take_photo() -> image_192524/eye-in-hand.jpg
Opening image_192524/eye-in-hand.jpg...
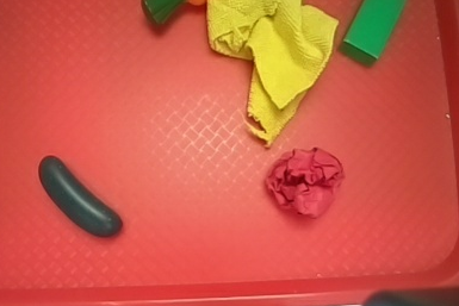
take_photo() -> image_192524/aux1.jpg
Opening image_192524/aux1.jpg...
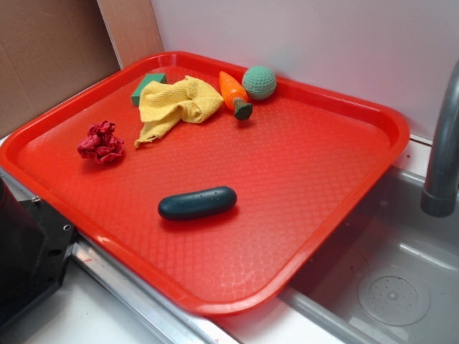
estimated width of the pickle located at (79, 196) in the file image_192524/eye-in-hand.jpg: 0.022 metres.
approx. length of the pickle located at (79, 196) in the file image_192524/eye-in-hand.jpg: 0.068 metres.
